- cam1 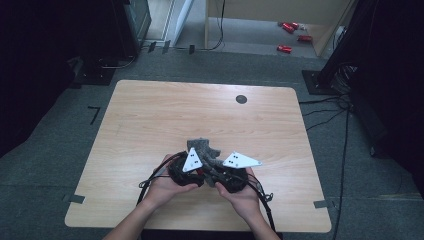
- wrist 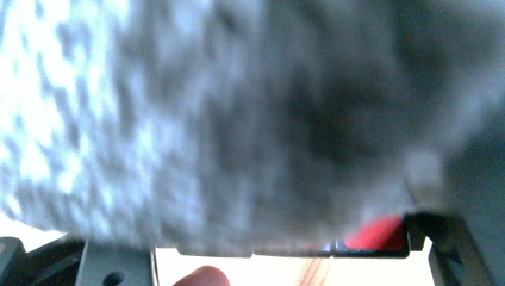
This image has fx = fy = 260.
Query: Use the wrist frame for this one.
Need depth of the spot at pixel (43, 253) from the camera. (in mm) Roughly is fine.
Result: The spot at pixel (43, 253) sits 74 mm from the camera.
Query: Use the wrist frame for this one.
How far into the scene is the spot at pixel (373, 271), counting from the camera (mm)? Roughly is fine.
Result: The distance between the lens and the spot at pixel (373, 271) is 122 mm.
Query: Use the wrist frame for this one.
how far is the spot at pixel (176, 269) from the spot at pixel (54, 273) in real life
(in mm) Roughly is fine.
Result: Going straight from the spot at pixel (54, 273) to the spot at pixel (176, 269) covers 71 mm.
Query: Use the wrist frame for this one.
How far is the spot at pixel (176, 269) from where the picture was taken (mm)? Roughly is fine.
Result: The scene depth at the spot at pixel (176, 269) is 135 mm.
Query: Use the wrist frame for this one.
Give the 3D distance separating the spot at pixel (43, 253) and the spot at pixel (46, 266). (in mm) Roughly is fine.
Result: Taking depth into account, the spot at pixel (43, 253) and the spot at pixel (46, 266) are 4 mm apart.
